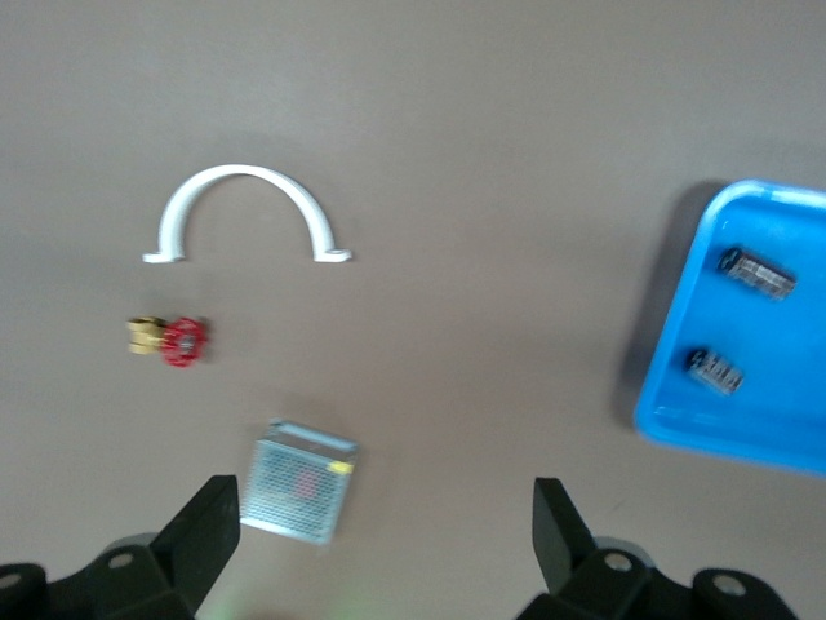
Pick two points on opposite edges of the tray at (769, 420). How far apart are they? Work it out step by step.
Real span ≈ 26.2 cm
Edges: (728, 454), (779, 185)
Apparent span = √((779 − 728)² + (454 − 185)²) = 274 px
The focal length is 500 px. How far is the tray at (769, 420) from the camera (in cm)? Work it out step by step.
Distance from the camera = focal length × real span ÷ apparent span = 500 × 26.2 ÷ 274 = 47.8 cm
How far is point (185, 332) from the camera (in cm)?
50.5
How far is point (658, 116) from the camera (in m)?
0.452
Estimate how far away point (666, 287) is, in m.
0.495
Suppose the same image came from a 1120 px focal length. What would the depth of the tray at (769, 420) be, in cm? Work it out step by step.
Distance from the camera = focal length × real span ÷ apparent span = 1120 × 26.2 ÷ 274 = 107.1 cm
